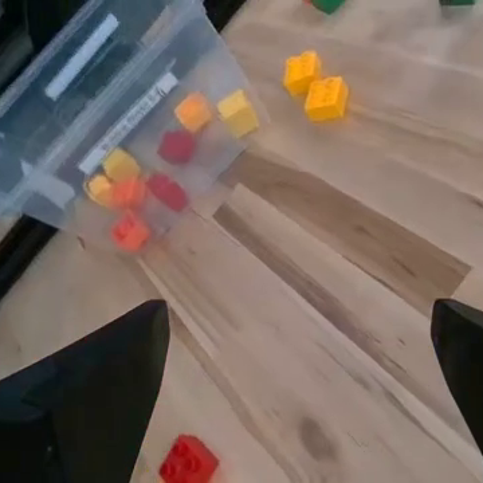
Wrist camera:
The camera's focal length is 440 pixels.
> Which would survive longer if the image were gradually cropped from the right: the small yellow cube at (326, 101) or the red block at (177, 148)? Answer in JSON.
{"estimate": "the red block"}
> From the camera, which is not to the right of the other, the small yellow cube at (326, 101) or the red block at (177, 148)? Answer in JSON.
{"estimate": "the red block"}
